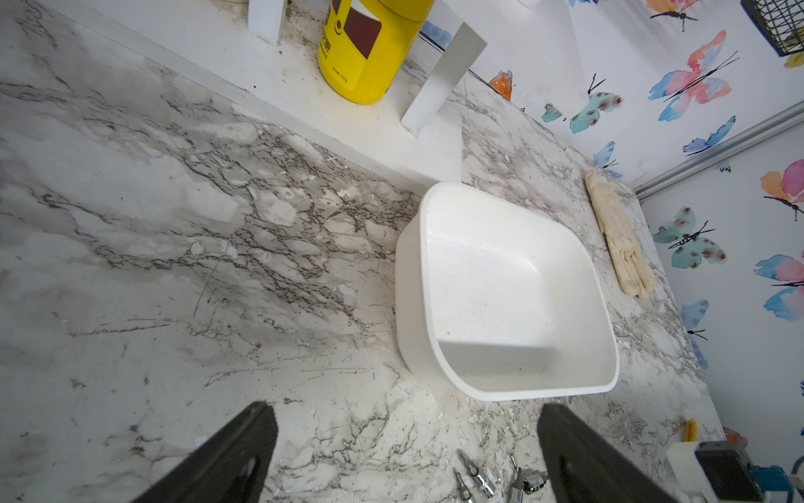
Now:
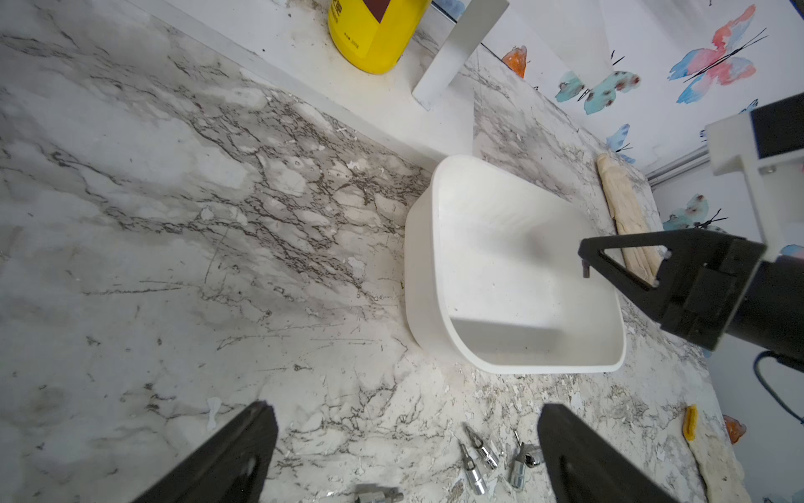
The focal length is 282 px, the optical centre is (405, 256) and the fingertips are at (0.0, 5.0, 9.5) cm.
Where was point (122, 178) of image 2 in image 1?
[112, 216]
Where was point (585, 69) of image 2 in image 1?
[560, 101]
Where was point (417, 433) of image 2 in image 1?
[411, 463]
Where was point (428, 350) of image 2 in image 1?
[420, 376]
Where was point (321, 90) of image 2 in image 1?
[311, 122]
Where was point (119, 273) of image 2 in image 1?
[106, 312]
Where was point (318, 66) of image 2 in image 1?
[308, 99]
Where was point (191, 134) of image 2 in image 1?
[182, 170]
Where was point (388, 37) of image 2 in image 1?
[375, 71]
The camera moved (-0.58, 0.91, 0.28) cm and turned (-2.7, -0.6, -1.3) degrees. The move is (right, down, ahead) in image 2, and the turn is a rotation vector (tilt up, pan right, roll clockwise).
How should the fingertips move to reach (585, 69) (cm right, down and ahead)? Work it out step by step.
Match in image 1: (560, 101)
Lens distortion: small
With the camera's turn undone = (560, 101) rotated by (2.7, 0.6, 1.3) degrees = (572, 86)
Shift in y = 86 − 69 = 17 px
Pixels from centre = 86 − 256 = -170 px
Depth = (focal length × move down − pixels from centre × move ahead) / shift = (282 × 0.91 − (-170) × 0.28) / 17 = (256.62 − (-47.6)) / 17 = 304.22 / 17 = 17.9 cm
Right of the camera ≈ 11.4 cm
Down from the camera ≈ -11.1 cm
From the fingertips = (right, down, depth) − fingertips = (11.4, -11.1, 17.9) − (0.0, 5.0, 9.5) = (11.4, -16.1, 8.4) cm
Would the fingertips close on that exact spot? no
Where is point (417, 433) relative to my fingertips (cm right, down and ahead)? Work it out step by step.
Match in image 1: (411, 463)
Lens distortion: small
With the camera's turn undone = (411, 463) rotated by (2.7, 0.6, 1.3) degrees = (409, 443)
Shift in y = 443 − 433 = 10 px
Pixels from centre = 443 − 256 = 187 px
Depth = (focal length × move down − pixels from centre × move ahead) / shift = (282 × 0.91 − 187 × 0.28) / 10 = (256.62 − 52.36) / 10 = 204.26 / 10 = 20.4 cm
Right of the camera ≈ 0.9 cm
Down from the camera ≈ 11.9 cm
From the fingertips = (right, down, depth) − fingertips = (0.9, 11.9, 20.4) − (0.0, 5.0, 9.5) = (0.9, 6.9, 10.9) cm
Would the fingertips close on that exact spot? no
